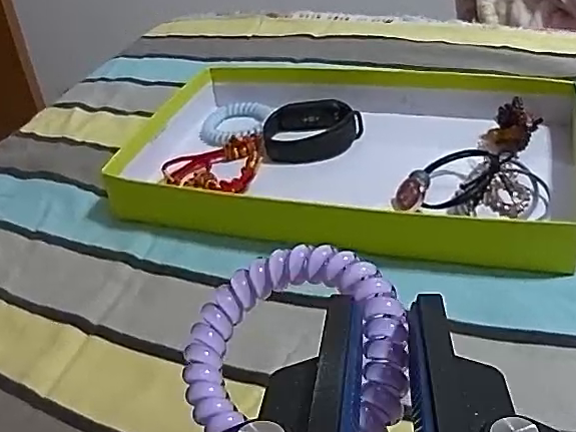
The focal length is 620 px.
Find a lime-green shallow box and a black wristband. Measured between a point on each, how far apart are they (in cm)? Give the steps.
Lime-green shallow box: pixel (419, 117), depth ≈ 43.5 cm
Black wristband: pixel (335, 117), depth ≈ 42.9 cm
Gap across the image ≈ 5.9 cm
Depth gap = 43.5 - 42.9 = 0.6 cm
Total distance = √(gap across the image² + depth gap²) = √(5.9² + 0.6²) = 5.9 cm
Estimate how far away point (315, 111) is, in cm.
42.7
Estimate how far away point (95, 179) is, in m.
0.401
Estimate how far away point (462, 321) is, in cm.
28.2
